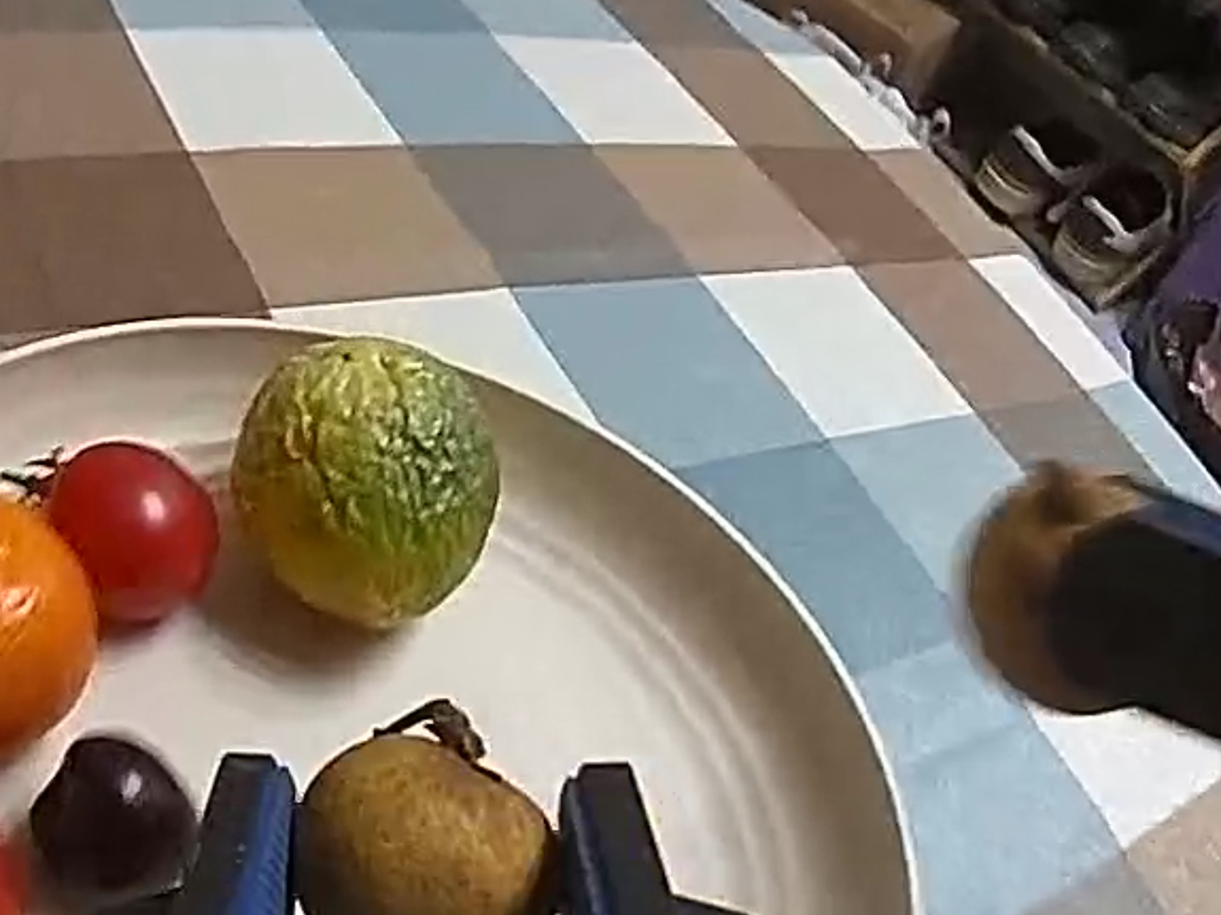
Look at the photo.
Measured across, the green-yellow fruit located at <370, 444> comes to 45 millimetres.
